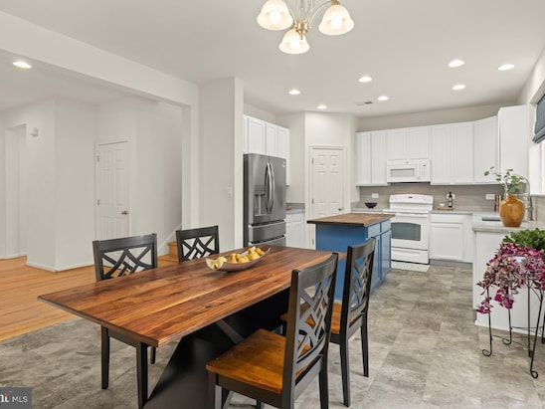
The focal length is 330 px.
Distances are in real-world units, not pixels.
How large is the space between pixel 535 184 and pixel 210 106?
4274 mm

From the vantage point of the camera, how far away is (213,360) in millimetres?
1484

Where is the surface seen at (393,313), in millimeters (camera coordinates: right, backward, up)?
(1202, -3281, -1085)

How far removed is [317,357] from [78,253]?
5241mm

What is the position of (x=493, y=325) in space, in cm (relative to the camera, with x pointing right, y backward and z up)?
(196, -290, -107)

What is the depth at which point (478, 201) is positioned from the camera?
18.6 feet

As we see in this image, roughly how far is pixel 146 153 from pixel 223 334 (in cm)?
426

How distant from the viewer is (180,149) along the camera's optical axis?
603cm

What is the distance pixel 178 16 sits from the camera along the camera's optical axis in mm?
2904

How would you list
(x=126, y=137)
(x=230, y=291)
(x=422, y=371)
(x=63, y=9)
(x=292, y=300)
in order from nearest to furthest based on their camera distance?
(x=292, y=300)
(x=230, y=291)
(x=422, y=371)
(x=63, y=9)
(x=126, y=137)

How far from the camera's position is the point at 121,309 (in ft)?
4.53

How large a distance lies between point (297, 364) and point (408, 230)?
15.7ft

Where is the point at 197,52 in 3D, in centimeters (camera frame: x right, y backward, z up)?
(-80, -363, 163)

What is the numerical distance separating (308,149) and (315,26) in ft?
10.3

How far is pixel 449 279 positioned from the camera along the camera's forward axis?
4560mm

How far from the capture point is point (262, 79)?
14.5 ft

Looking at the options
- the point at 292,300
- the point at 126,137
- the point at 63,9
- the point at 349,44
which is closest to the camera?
the point at 292,300

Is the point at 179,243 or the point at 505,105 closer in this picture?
the point at 179,243

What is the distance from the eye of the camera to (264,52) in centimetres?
359

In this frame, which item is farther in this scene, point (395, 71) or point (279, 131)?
point (279, 131)

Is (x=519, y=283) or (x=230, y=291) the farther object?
(x=519, y=283)

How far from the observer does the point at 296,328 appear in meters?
1.32

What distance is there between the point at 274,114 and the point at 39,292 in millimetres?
4572
